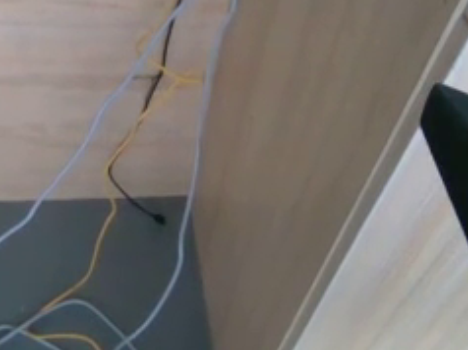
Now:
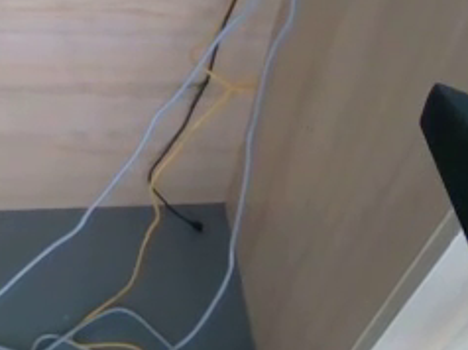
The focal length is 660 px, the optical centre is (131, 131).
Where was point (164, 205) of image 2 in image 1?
[124, 198]
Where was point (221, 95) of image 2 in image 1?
[169, 87]
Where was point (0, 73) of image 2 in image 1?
out of view
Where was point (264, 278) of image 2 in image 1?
[218, 270]
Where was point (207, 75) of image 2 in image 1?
[160, 68]
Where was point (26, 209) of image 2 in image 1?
out of view
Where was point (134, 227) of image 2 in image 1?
[90, 219]
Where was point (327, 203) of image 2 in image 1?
[265, 194]
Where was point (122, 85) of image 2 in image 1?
[77, 77]
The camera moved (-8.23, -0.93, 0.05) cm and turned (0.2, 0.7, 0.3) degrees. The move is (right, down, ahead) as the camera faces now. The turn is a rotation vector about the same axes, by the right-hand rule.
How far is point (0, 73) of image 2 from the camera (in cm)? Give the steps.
Match in image 1: out of view, so can't triangulate
Depth ≈ 97.6 cm
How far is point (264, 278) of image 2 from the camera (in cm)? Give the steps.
Match in image 1: (218, 270)
Lens distortion: small
With the camera's turn undone = (218, 270) rotated by (-0.2, -0.7, -0.3) degrees = (211, 272)
Disparity in x = 211 - 264 = -53 px
Pixels from centre = 211 - 131 = 80 px
Depth = (focal length · move right - pixels from centre · move ahead) / disparity = (660 · (-8.23) - 80 · 0.05) / (-53) = (-5431.8 - 4) / (-53) = -5435.8 / (-53) = 102.6 cm
